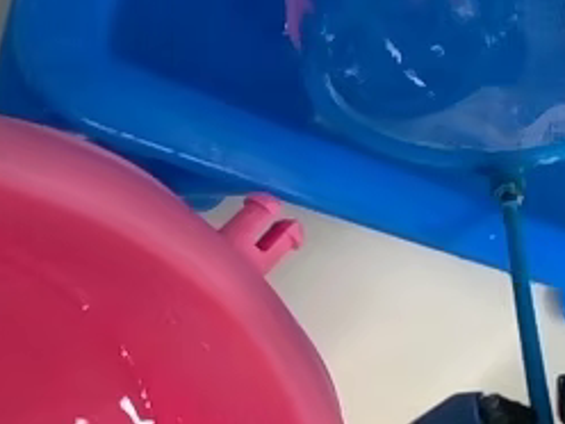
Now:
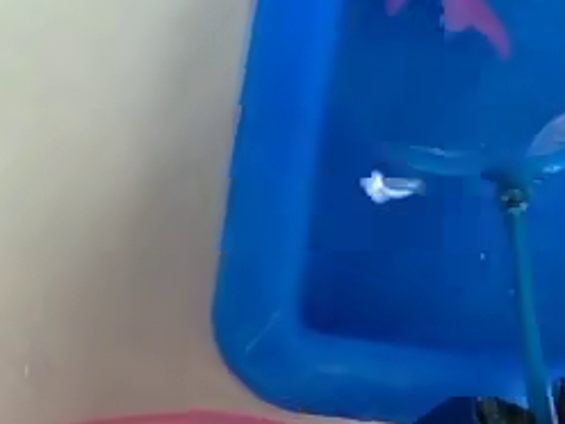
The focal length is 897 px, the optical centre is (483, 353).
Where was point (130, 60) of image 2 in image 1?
out of view
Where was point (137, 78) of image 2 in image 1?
out of view
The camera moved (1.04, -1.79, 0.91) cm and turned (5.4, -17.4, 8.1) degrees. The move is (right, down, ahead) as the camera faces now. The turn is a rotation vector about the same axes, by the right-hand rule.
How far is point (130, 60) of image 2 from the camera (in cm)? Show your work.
Match in image 1: out of view, so can't triangulate
Depth by eye ≈ 19.6 cm
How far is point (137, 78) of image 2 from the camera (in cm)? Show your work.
Match in image 1: out of view, so can't triangulate
Depth by eye ≈ 19.7 cm
